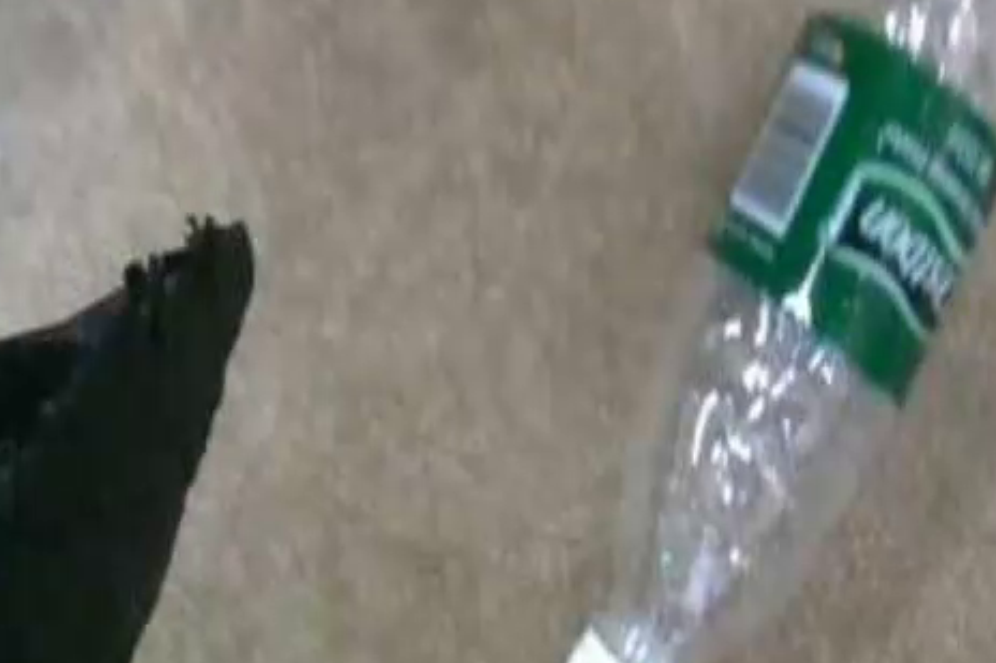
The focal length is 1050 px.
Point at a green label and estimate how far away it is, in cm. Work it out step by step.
Location: (868, 185)
Opposite edges: (751, 153), (970, 253)
Apparent size = sqrt((970 - 751)^2 + (253 - 153)^2) = 241 px
Real size ≈ 5.6 cm
Depth = focal length * real size / apparent size = 1050 * 5.6 / 241 = 24.4 cm
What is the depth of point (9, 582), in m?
0.079
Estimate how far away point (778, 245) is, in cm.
25.1
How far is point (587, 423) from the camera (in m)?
0.309
